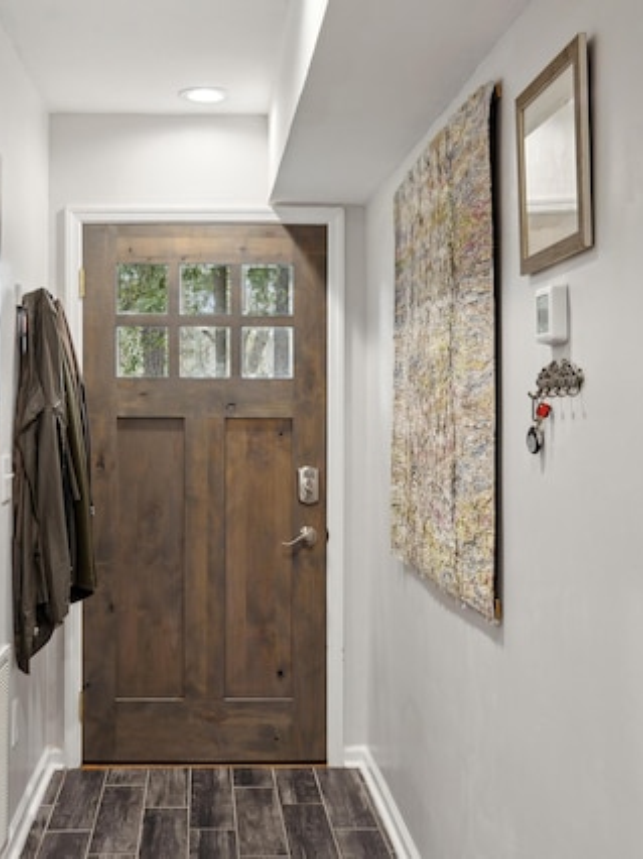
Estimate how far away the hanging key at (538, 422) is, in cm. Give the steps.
Opposite edges: (543, 398), (533, 455)
Physical size ≈ 10.8 cm
Size in the image = √((543 - 533)² + (455 - 398)²) = 58 px
Focal length ≈ 910 px
Depth = focal length · physical size / size in the image = 910 · 10.8 / 58 = 169.4 cm
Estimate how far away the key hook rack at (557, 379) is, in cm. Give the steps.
Opposite edges: (535, 379), (585, 379)
Physical size ≈ 8.6 cm
Size in the image = 585 - 535 = 50 px
Depth = focal length · physical size / size in the image = 910 · 8.6 / 50 = 156.5 cm
